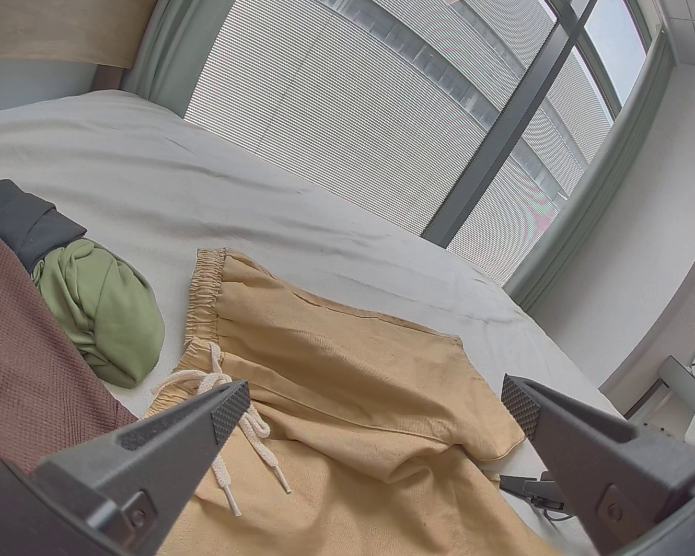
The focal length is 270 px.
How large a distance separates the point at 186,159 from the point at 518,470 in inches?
32.84

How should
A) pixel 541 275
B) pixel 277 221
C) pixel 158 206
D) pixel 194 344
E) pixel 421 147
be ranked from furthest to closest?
pixel 541 275 > pixel 421 147 > pixel 277 221 > pixel 158 206 > pixel 194 344

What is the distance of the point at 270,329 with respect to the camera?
23.0 centimetres

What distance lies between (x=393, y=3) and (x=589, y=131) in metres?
1.482

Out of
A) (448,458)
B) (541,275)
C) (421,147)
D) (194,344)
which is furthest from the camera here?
(541,275)

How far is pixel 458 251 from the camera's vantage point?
1.467 meters

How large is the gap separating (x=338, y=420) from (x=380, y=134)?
3.805 feet

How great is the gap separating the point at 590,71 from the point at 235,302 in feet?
7.179

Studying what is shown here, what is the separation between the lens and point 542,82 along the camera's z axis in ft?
3.134

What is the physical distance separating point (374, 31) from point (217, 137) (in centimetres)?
75.5

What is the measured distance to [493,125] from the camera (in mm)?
1179

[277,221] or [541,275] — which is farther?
[541,275]

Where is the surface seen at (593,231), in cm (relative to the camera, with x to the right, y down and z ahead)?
(170.1, -28.4, 141.5)

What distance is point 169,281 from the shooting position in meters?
0.268

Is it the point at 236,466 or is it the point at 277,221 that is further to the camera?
the point at 277,221

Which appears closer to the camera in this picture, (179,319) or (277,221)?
(179,319)

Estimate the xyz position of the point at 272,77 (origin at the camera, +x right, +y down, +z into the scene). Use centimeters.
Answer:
(-30.3, -75.6, 85.2)

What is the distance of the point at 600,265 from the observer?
1.353m

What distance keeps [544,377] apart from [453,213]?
3.131 ft

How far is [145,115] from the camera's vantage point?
0.604 meters

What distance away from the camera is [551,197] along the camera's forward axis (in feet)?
4.619

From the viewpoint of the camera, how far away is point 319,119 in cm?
99.1

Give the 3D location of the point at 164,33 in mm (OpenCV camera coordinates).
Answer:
(-635, -780, 581)
